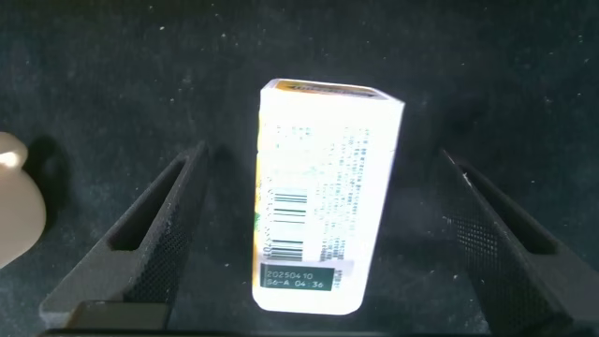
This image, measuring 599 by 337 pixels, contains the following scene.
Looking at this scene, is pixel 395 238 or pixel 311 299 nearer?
pixel 311 299

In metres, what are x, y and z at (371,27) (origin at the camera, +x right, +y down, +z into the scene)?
(0.027, -0.052, 0.109)

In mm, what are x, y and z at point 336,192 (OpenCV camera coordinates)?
(12, 6, 90)

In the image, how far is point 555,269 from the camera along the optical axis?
0.07 metres

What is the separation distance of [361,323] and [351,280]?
0.08m

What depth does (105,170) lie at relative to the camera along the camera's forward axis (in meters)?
0.13

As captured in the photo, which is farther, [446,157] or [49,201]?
[49,201]

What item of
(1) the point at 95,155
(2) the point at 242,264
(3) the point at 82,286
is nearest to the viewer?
(3) the point at 82,286

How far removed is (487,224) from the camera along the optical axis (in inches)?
3.48

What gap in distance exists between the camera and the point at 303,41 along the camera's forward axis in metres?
0.11

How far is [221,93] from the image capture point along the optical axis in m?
0.12

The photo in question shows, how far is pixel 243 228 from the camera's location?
14.2 centimetres

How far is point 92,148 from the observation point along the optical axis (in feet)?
0.41

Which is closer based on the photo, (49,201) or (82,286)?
(82,286)

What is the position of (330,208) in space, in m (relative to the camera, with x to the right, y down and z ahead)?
(0.010, 0.011, 0.093)

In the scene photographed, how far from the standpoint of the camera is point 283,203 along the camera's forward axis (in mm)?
92

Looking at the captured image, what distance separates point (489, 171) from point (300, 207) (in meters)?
0.09

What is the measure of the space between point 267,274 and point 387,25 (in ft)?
0.32

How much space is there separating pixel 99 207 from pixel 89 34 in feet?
0.24

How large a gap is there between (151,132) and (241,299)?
9.4cm

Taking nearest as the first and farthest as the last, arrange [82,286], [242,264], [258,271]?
1. [82,286]
2. [258,271]
3. [242,264]

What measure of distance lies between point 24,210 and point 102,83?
6.4cm

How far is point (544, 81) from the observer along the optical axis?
116 mm
